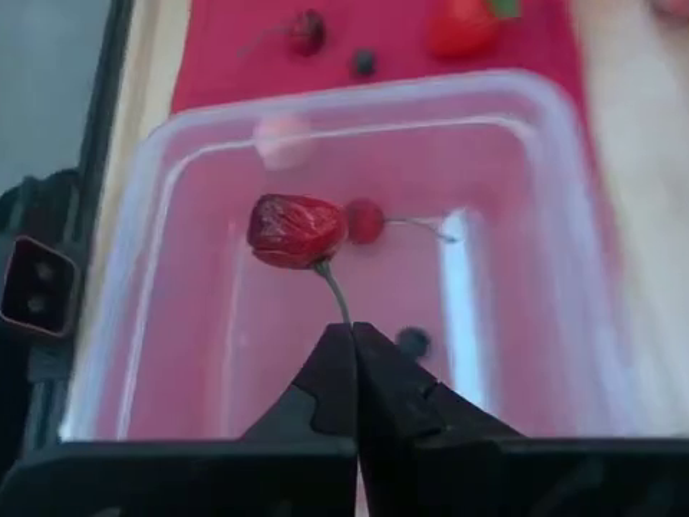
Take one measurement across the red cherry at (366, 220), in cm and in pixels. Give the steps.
Actual size ≈ 2.2 cm
Edge pixels: (366, 198), (366, 243)
Apparent size = 243 - 198 = 45 px
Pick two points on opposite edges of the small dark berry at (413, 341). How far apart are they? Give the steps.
Actual size ≈ 1.4 cm
Edge pixels: (401, 330), (426, 354)
Apparent size = √((426 - 401)² + (354 - 330)²) = 35 px
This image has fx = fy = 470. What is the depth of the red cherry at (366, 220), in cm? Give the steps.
Distance from the camera = focal length × actual size / apparent size = 470 × 2.2 / 45 = 23.0 cm
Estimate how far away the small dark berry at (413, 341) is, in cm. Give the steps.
Distance from the camera = focal length × actual size / apparent size = 470 × 1.4 / 35 = 18.8 cm
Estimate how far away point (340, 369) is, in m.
0.080
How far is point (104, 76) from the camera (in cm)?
32.5
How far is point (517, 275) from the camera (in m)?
0.199
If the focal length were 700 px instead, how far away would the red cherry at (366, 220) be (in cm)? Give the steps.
Distance from the camera = focal length × actual size / apparent size = 700 × 2.2 / 45 = 34.2 cm
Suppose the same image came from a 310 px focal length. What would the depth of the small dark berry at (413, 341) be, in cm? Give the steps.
Distance from the camera = focal length × actual size / apparent size = 310 × 1.4 / 35 = 12.4 cm
